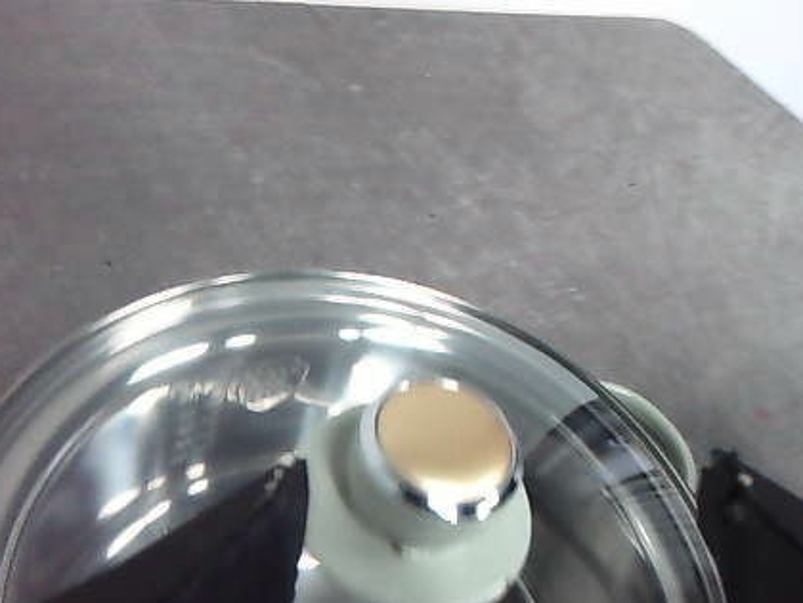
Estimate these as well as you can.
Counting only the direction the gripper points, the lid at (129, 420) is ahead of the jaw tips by 14.9 cm.
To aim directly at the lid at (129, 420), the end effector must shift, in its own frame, down.
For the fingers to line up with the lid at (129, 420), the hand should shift 12.8 cm to the left.
